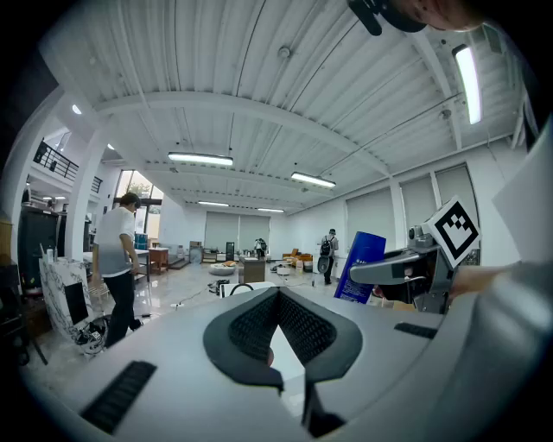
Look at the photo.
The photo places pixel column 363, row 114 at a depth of 4 ft.
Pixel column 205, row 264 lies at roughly 17 ft from the camera.
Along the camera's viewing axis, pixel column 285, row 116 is 5 ft out.
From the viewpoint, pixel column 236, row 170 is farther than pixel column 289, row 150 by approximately 2 ft.
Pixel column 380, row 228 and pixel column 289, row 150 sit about 10 ft from each other.
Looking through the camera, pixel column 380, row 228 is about 10 ft away.
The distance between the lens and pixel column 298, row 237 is 20 ft.
